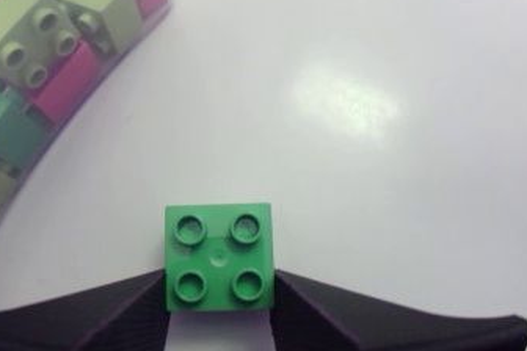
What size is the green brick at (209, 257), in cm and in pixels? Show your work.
Real span ≈ 3.1 cm
Edges: (164, 259), (271, 256)
Apparent span = √((271 − 164)² + (259 − 256)²) = 107 px
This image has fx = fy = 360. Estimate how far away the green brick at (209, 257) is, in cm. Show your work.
Distance from the camera = focal length × real span ÷ apparent span = 360 × 3.1 ÷ 107 = 10.4 cm
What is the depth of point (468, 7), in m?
0.147
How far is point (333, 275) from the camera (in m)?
0.115
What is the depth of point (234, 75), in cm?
14.1
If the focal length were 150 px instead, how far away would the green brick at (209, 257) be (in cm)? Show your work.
Distance from the camera = focal length × real span ÷ apparent span = 150 × 3.1 ÷ 107 = 4.3 cm
